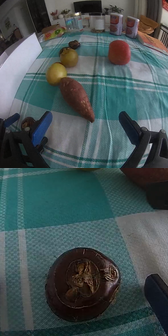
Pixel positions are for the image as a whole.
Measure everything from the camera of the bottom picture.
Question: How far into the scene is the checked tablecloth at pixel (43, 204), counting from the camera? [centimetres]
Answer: Approx. 14.6 cm.

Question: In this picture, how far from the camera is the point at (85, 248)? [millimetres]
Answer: Approx. 107 mm.

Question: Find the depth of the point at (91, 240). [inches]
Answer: Approx. 5.2 in.

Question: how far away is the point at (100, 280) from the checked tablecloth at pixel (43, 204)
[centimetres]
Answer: Approx. 8.7 cm.

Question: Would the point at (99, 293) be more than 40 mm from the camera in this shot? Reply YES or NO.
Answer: YES.

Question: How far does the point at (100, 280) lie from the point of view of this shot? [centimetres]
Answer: Approx. 9.6 cm.

